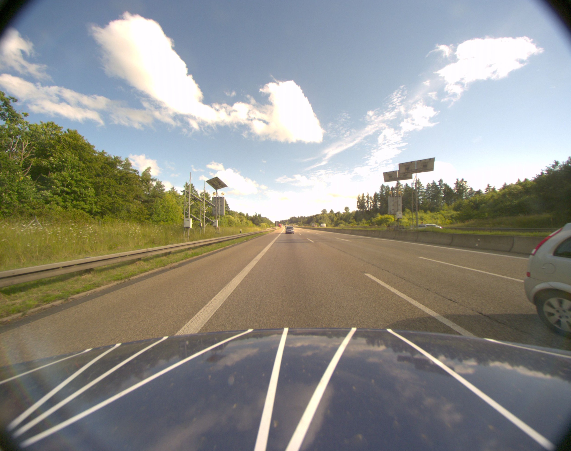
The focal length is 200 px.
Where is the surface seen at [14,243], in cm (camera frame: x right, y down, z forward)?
(-996, 59, 734)

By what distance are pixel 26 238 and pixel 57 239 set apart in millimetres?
1238

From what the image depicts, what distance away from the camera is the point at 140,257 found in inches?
293

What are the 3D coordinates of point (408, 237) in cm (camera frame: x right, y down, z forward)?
(1094, 92, 1802)

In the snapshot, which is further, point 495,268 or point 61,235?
point 61,235

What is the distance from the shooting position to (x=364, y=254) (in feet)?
35.8

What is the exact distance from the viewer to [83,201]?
117 ft

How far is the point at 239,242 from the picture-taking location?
20157 millimetres

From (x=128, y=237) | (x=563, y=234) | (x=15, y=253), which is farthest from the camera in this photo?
(x=128, y=237)

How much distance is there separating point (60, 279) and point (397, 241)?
20.1 meters

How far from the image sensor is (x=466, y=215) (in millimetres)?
50245

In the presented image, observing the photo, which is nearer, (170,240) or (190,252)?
(190,252)

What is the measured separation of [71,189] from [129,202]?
22.8 metres

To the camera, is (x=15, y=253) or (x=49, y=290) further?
(x=15, y=253)

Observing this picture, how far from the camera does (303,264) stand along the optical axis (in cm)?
869

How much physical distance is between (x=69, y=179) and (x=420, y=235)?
5115 cm

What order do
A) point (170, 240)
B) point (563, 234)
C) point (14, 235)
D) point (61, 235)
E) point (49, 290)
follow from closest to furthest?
point (563, 234), point (49, 290), point (14, 235), point (61, 235), point (170, 240)

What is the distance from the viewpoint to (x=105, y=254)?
9919 mm

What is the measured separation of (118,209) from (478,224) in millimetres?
70401

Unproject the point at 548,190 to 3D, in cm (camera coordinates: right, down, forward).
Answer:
(3180, -451, 2436)

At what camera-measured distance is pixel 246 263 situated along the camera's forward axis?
9.23 meters

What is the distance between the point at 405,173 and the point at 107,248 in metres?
23.3

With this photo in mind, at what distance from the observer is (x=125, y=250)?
10.9m
